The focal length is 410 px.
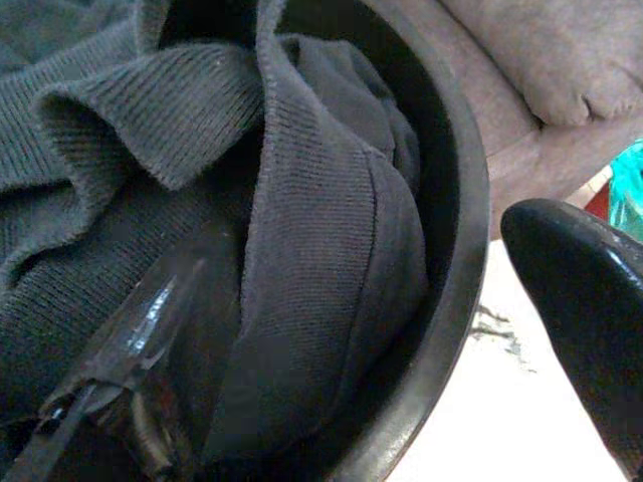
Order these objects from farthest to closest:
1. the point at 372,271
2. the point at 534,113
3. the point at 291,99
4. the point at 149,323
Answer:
1. the point at 534,113
2. the point at 372,271
3. the point at 291,99
4. the point at 149,323

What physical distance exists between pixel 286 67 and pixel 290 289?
0.049 m

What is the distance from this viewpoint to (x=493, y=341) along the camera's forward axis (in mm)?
863

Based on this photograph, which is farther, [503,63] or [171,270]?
[503,63]

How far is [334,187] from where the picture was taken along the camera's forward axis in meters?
0.097

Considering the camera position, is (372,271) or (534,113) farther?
(534,113)

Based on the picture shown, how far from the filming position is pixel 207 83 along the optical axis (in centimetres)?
7.9

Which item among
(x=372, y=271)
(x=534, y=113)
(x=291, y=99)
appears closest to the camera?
(x=291, y=99)

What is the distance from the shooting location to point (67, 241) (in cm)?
8.2

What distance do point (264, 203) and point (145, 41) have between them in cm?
4.1

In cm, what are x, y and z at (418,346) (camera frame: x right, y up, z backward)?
(2.5, -3.1, -11.1)

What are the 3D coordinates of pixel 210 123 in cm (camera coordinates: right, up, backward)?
(-2.2, 2.1, -7.9)

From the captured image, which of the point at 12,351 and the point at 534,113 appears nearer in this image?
the point at 12,351

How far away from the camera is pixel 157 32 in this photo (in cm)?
8.3

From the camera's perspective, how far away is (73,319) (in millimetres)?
82

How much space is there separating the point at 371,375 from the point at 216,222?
6.0 cm

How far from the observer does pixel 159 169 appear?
7.5cm

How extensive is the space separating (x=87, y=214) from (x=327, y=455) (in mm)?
76

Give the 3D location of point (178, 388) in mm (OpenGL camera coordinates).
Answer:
(-23, -24, -64)

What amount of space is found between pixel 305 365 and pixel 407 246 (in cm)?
4.4

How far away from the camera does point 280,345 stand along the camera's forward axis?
0.325ft

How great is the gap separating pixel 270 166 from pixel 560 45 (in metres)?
0.625

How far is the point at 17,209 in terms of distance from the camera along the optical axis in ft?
0.290
